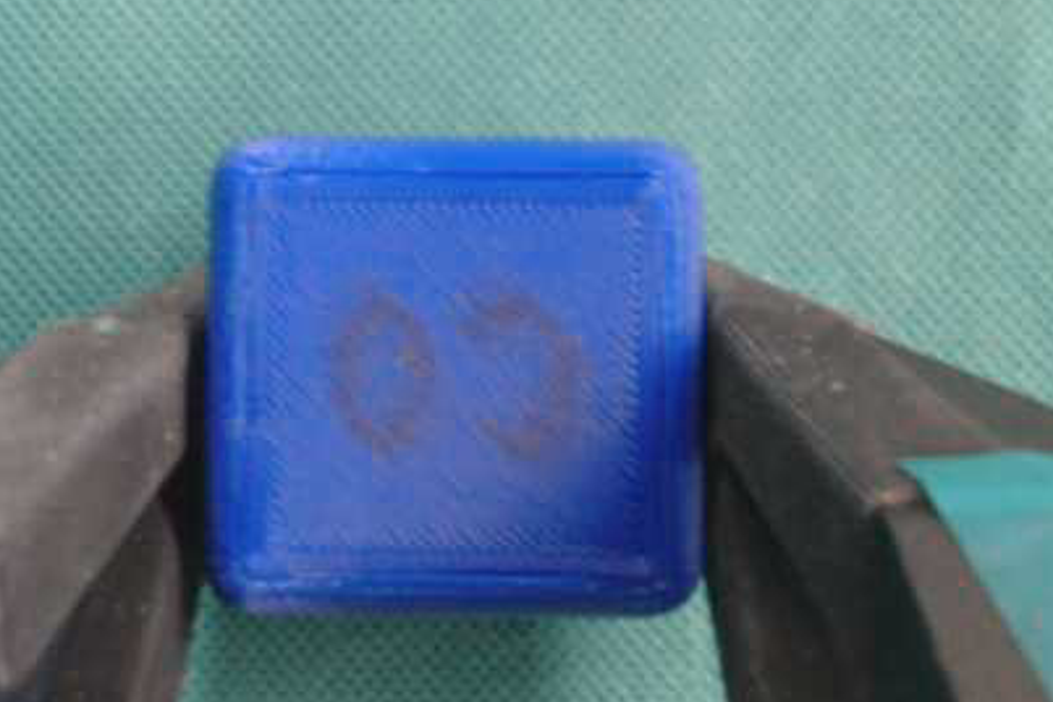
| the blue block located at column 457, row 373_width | 3.9 cm |
